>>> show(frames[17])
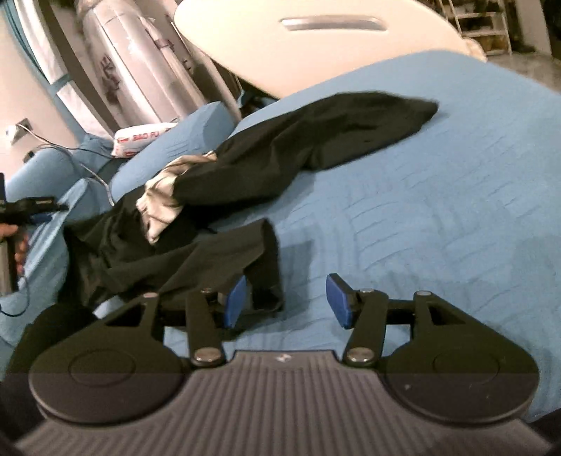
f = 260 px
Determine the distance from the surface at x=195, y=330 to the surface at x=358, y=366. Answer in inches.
1.9 inches
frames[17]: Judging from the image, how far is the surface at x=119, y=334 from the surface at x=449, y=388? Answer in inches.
3.5 inches
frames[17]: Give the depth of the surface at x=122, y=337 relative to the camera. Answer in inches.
2.4 inches
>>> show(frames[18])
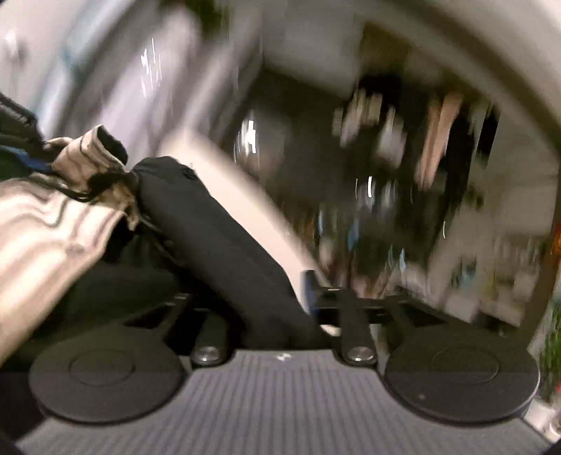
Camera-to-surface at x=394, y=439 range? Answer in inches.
1.4 inches
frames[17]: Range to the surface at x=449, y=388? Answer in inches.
1.7 inches
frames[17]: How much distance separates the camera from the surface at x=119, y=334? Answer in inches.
2.4 inches
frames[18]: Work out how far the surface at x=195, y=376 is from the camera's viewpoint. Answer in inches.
2.0 inches
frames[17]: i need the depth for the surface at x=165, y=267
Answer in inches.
9.0 inches
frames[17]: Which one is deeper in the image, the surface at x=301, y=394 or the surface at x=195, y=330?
The surface at x=195, y=330
